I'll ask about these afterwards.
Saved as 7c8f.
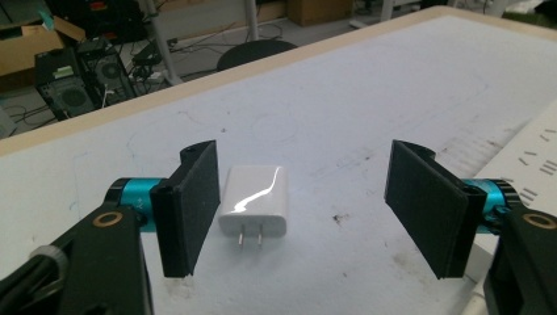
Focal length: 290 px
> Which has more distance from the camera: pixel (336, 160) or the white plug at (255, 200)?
pixel (336, 160)
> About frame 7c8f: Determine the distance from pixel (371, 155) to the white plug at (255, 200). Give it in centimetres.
12.8 cm
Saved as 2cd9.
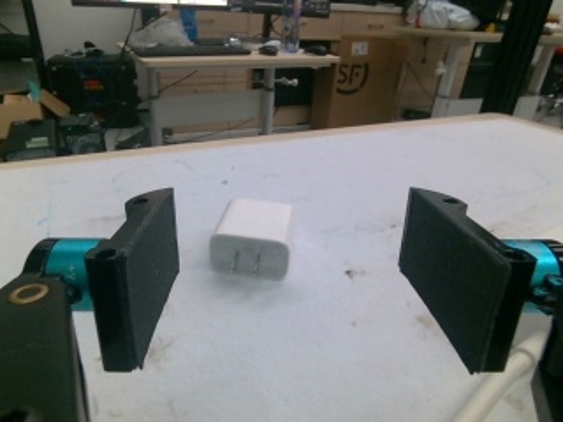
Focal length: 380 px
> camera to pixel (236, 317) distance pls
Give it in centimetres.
20.2 cm
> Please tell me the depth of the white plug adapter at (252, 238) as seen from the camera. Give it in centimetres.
21.9 cm
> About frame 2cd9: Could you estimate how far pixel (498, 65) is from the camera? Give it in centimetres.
140.9 cm
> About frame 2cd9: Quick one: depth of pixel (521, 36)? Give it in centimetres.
132.7 cm
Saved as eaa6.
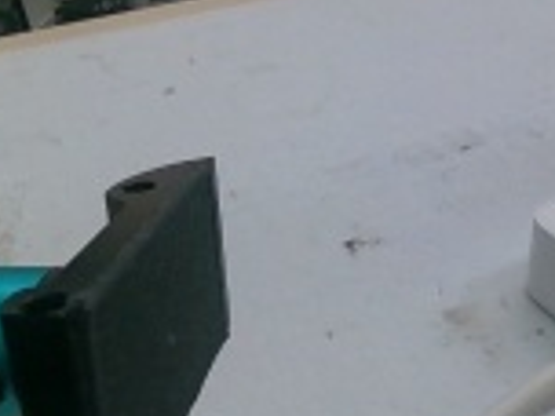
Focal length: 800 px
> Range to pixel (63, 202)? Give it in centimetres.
32.6 cm
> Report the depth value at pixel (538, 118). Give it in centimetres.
33.4 cm
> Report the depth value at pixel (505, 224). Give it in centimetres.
27.6 cm
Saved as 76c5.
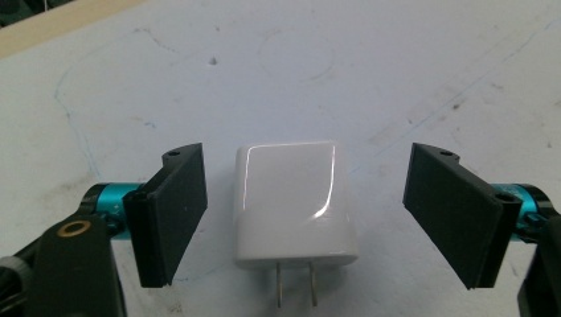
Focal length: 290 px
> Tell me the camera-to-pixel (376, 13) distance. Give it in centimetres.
20.9 cm
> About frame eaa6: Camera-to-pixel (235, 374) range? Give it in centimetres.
23.7 cm
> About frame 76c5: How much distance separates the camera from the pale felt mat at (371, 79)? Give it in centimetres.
17.8 cm
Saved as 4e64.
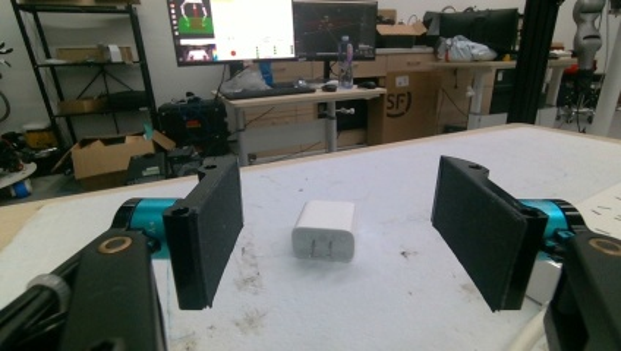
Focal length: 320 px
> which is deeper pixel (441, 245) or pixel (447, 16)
pixel (447, 16)
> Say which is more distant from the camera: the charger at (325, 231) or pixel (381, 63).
pixel (381, 63)
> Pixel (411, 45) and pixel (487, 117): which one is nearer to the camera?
pixel (487, 117)
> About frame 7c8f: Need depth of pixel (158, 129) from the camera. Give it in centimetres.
31.8 cm
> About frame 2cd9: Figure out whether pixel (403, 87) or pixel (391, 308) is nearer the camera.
pixel (391, 308)
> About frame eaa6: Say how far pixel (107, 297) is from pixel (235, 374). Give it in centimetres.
16.7 cm
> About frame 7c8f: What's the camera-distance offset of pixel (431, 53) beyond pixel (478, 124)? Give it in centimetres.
13.1 cm
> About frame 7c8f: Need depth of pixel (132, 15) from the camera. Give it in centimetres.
236.9 cm
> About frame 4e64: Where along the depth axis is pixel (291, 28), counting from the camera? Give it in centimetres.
175.7 cm
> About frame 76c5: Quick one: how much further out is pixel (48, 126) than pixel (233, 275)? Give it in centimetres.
4.4 cm
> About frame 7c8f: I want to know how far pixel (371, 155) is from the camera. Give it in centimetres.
26.9 cm
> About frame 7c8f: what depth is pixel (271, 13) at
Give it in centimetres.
259.8 cm
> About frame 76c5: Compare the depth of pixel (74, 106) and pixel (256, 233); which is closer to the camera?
pixel (256, 233)
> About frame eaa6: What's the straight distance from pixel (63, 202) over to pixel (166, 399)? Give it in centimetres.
25.0 cm
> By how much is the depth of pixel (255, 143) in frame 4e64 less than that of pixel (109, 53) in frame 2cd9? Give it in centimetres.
68.8 cm
